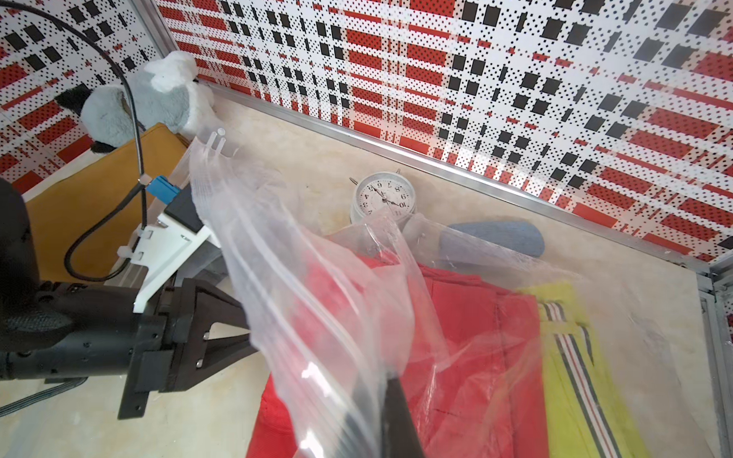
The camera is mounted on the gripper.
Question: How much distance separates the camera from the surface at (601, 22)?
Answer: The camera is 13.1 in from the surface at (601, 22).

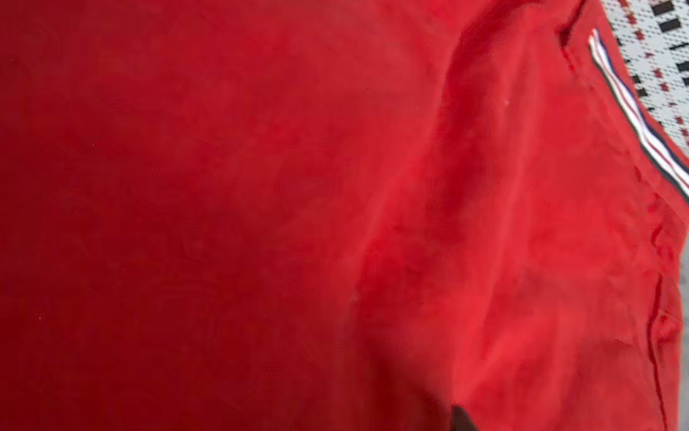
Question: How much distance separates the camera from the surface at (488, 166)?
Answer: The camera is 4.1 in from the surface at (488, 166).

